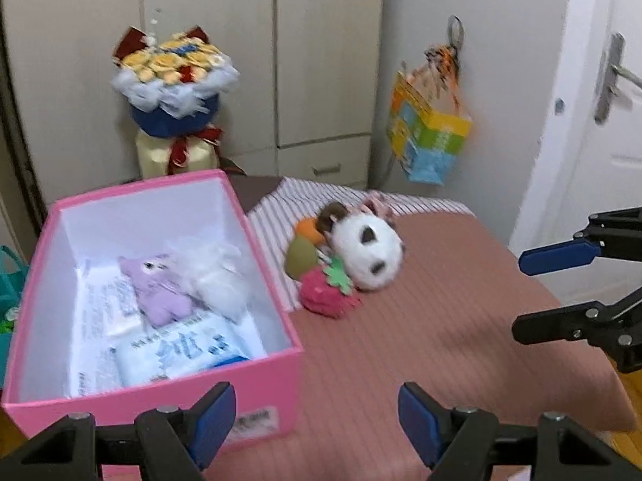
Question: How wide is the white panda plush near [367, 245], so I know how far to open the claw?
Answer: 69 millimetres

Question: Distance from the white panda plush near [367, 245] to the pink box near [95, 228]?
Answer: 316 millimetres

